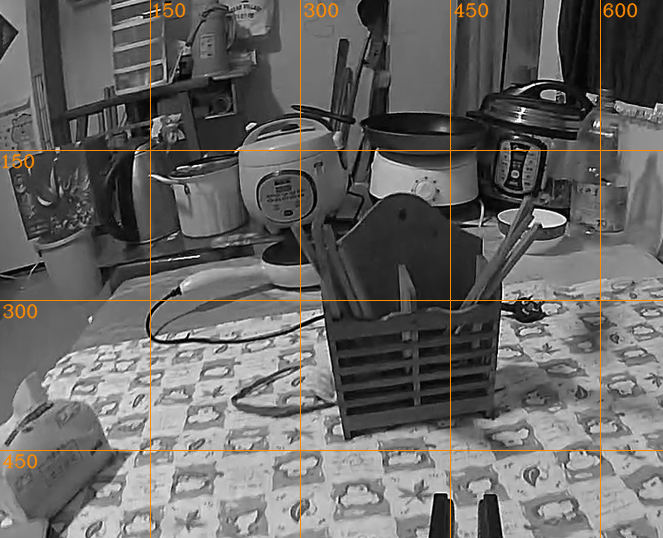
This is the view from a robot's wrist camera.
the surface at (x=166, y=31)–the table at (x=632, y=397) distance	89.5 inches
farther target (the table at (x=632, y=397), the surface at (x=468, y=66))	The surface at (x=468, y=66)
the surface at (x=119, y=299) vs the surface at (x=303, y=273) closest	The surface at (x=303, y=273)
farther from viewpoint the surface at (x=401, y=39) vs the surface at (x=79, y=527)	The surface at (x=401, y=39)
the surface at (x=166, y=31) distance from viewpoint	80.7 inches
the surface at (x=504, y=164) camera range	39.3 inches
